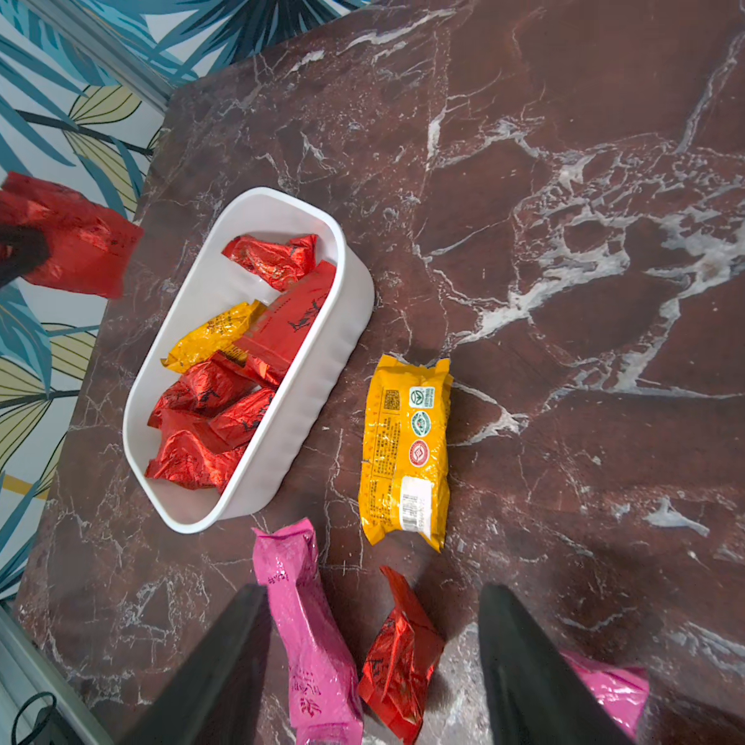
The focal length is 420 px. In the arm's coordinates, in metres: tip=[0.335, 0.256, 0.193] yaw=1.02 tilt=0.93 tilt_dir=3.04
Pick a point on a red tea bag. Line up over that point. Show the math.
Red tea bag: at (407, 647)
Spot straight below the gripper: (530, 559)
Offset right in the picture ≈ -0.063 m
Offset up in the picture ≈ -0.042 m
Picture right, in the arm's axes = (cos(yaw), sin(yaw)) = (cos(1.02), sin(1.02)) = (0.523, 0.852)
Picture up, in the arm's axes = (-sin(yaw), cos(yaw)) = (-0.852, 0.523)
Move = offset right × picture right + offset up × picture up = -0.063 × (0.523, 0.852) + (-0.042) × (-0.852, 0.523) = (0.003, -0.076) m
Target = tip + move = (0.335, 0.256) + (0.003, -0.076) = (0.338, 0.180) m
Length of the move = √(0.003² + (-0.076)²) = 0.076 m
Lined up to begin with (within 0.02 m)? 0.076 ≥ 0.02, so no
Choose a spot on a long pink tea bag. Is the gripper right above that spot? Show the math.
Long pink tea bag: at (325, 699)
Spot straight below the gripper: (530, 559)
Offset right in the picture ≈ -0.125 m
Offset up in the picture ≈ -0.077 m
Picture right, in the arm's axes = (cos(yaw), sin(yaw)) = (cos(1.02), sin(1.02)) = (0.523, 0.852)
Picture up, in the arm's axes = (-sin(yaw), cos(yaw)) = (-0.852, 0.523)
Move = offset right × picture right + offset up × picture up = -0.125 × (0.523, 0.852) + (-0.077) × (-0.852, 0.523) = (0.000, -0.147) m
Target = tip + move = (0.335, 0.256) + (0.000, -0.147) = (0.335, 0.109) m
Length of the move = √(0.000² + (-0.147)²) = 0.147 m
Lined up (within 0.02 m)? 0.147 ≥ 0.02, so no
